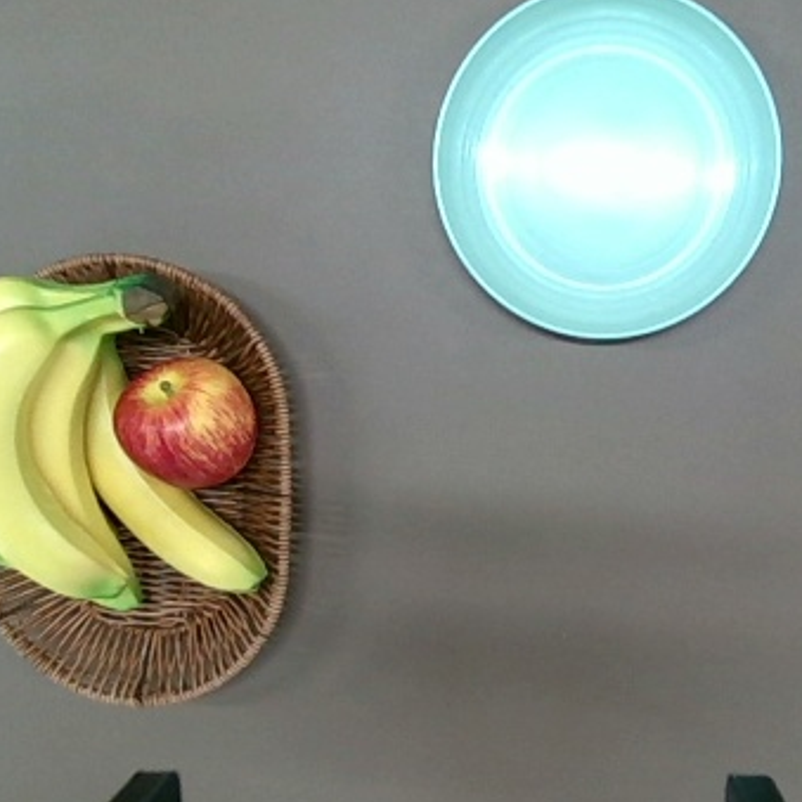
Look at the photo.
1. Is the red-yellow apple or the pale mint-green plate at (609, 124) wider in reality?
The pale mint-green plate
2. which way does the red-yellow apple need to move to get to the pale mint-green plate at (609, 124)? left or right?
Right
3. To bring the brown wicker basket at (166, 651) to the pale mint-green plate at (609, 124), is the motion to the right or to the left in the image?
Right
